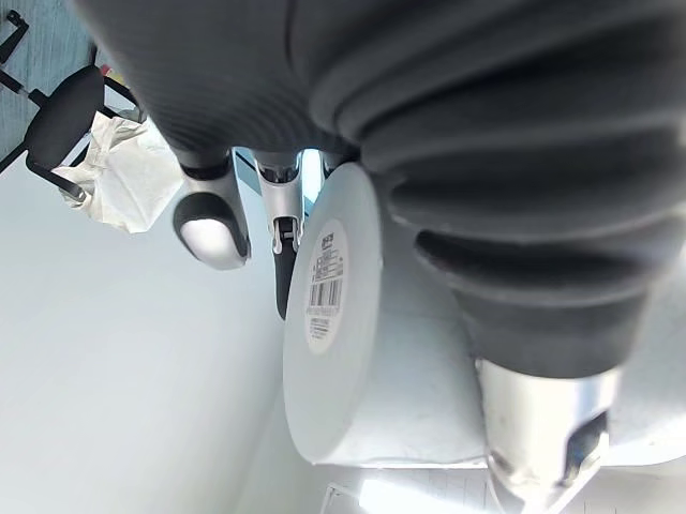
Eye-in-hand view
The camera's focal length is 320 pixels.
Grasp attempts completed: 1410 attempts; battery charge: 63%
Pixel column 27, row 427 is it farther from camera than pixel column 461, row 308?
yes
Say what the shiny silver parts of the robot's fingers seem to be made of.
Polished metal
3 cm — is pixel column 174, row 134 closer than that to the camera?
no
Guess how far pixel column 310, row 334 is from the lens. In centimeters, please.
The camera is 10.1 cm from pixel column 310, row 334.
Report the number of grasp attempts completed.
1410 grasp attempts have been completed.
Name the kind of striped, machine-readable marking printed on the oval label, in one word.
Barcode
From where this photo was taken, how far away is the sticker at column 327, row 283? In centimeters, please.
9.2 cm, roughly.
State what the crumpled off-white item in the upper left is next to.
A black office chair
